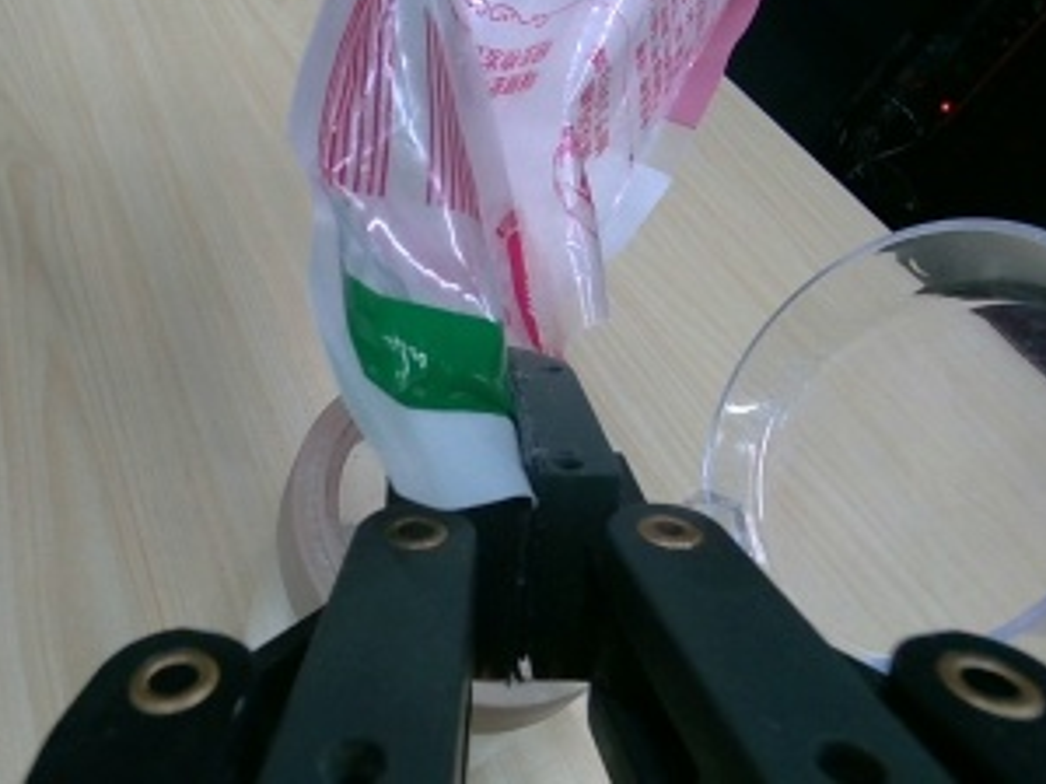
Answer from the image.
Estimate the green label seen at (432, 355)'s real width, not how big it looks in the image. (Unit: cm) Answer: 1.2 centimetres
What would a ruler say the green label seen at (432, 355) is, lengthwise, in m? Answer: 0.020 metres
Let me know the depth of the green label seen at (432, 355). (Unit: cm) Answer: 9.3 centimetres
